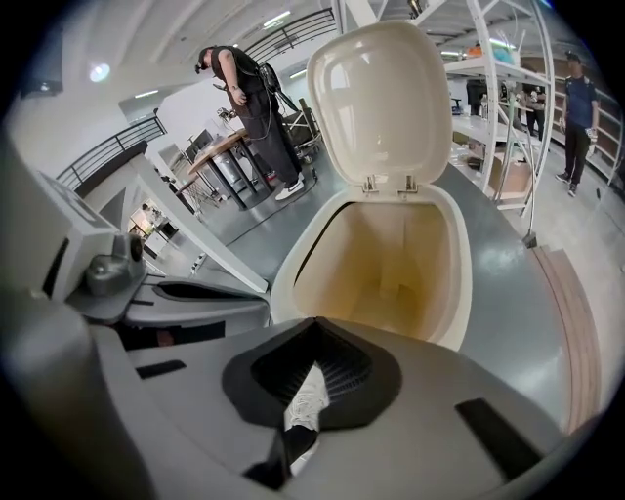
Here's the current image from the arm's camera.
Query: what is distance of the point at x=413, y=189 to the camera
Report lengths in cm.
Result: around 21.5 centimeters
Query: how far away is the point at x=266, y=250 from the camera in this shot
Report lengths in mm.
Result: around 981 millimeters
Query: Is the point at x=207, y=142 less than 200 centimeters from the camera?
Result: no
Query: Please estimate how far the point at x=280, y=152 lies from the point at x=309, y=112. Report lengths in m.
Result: around 2.095 meters
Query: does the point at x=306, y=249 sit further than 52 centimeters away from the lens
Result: no
